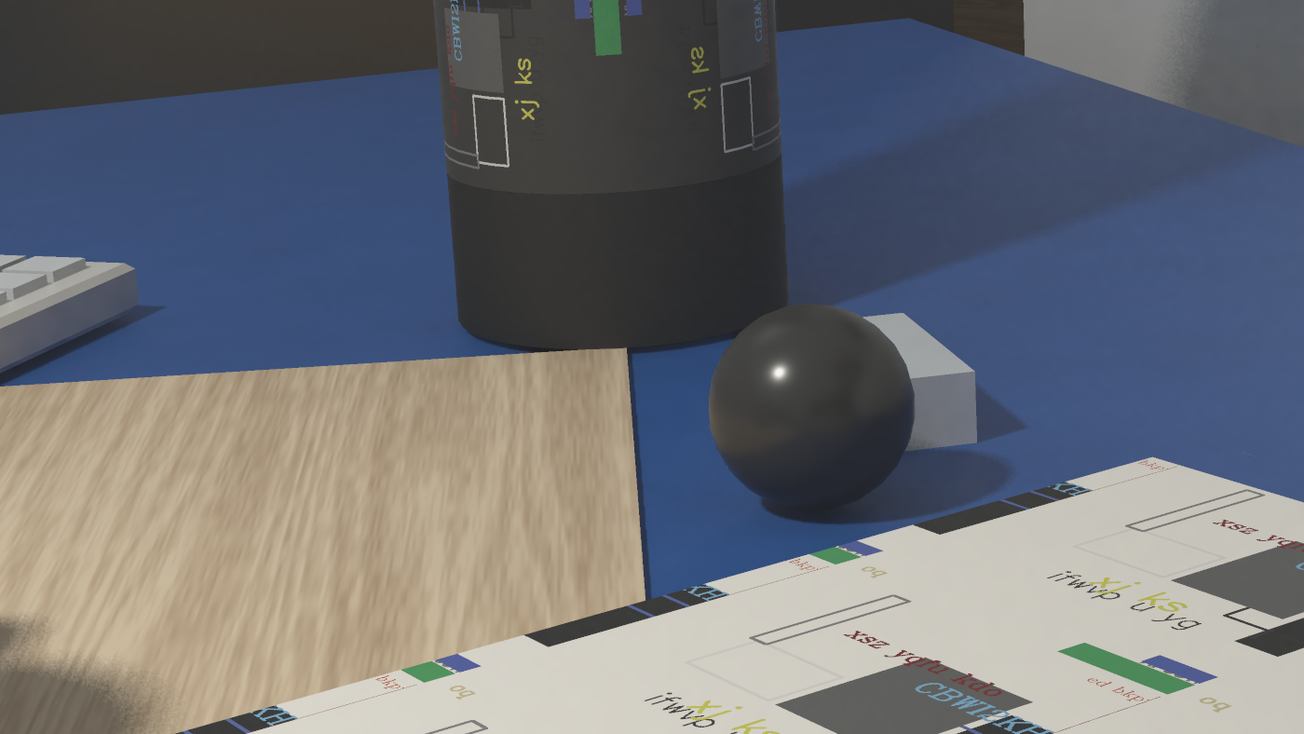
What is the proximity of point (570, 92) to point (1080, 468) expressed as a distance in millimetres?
173

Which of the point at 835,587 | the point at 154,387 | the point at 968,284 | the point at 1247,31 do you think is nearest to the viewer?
the point at 835,587

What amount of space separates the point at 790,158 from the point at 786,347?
38.8 centimetres

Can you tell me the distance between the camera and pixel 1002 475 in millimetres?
632

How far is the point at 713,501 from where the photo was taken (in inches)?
24.64

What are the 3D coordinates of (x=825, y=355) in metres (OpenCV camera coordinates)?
(0.035, -0.002, 0.595)

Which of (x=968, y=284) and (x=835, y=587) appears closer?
(x=835, y=587)

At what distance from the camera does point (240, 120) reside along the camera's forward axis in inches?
43.75

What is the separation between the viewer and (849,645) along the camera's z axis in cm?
45.1

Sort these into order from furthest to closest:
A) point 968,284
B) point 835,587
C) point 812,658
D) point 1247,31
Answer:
point 1247,31 → point 968,284 → point 835,587 → point 812,658

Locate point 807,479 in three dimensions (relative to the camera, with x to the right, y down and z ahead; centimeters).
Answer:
(3.1, 2.3, 59.8)

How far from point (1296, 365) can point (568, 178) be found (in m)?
0.18

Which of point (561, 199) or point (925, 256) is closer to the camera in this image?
point (561, 199)

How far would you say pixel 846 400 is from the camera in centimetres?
59.3

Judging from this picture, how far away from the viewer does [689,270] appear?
0.74 meters

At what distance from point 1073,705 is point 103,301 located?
43.4cm

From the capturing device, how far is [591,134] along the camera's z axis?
73.1cm

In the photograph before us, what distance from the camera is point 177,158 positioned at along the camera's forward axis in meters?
1.04

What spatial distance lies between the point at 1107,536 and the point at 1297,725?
0.284ft

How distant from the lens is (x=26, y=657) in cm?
55.2

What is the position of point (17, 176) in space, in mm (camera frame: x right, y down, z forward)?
(-221, -66, 1029)

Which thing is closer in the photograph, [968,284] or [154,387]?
[154,387]

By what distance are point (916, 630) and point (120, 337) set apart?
38.9 cm
